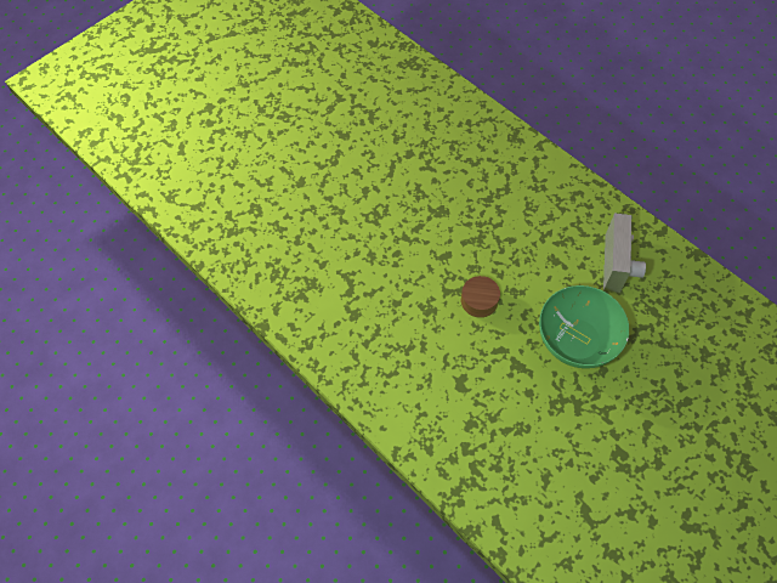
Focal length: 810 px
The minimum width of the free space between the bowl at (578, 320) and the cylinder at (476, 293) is 58 mm.
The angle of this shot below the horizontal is 62 degrees.
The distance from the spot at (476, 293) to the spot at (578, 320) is 136 mm.
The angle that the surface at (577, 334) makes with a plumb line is 90 degrees.
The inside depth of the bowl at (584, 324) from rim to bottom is 43 mm.
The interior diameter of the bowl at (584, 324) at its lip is 106 mm.
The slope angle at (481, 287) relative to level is 0 degrees.
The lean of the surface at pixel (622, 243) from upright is 90 degrees.
